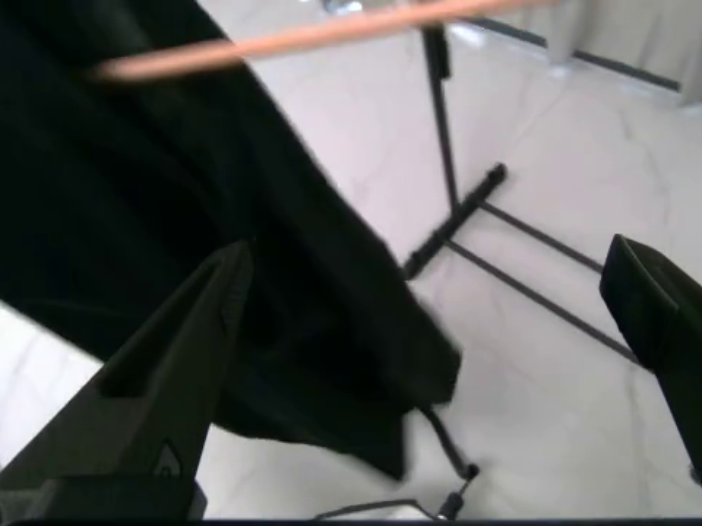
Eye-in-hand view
- the depth at the spot at (490, 243)? Reply in plain English.
- Measured from the camera, the spot at (490, 243) is 3.8 feet away.
- Which would the camera see as farther away: the spot at (590, 31) or the spot at (650, 192)? Reply in plain English.
- In terms of distance to the camera, between the spot at (590, 31) and the spot at (650, 192) the larger belongs to the spot at (590, 31).
- distance camera the spot at (386, 132)
Reply in plain English.
- In this image, the depth of the spot at (386, 132) is roughly 4.7 feet.
- So is the spot at (407, 110) further from the camera than 3.6 feet, would you say?
- yes
- Looking at this photo, what's the depth of the spot at (379, 165)? Reply in plain English.
- The spot at (379, 165) is at a depth of 4.5 feet.
- Please tell me the depth of the spot at (515, 176) as seen from the camera. Reply in plain English.
- Relative to the camera, the spot at (515, 176) sits at a depth of 4.0 feet.
